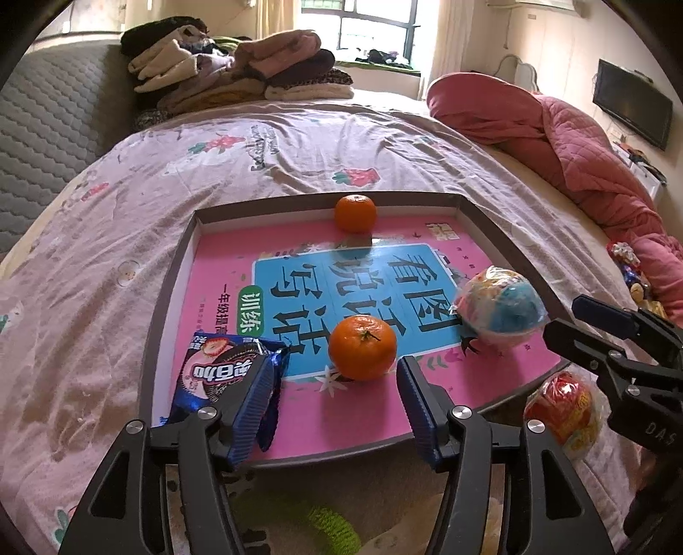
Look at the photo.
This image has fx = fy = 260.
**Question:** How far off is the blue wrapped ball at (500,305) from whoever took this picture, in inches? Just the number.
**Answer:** 5.4

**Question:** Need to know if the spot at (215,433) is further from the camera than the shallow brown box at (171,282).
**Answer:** nope

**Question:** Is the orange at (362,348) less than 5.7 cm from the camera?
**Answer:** nope

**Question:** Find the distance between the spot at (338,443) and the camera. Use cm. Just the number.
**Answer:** 12.5

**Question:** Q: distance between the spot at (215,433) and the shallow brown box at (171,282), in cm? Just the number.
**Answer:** 14.3

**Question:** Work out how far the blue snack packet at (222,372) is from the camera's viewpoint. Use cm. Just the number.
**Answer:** 12.3

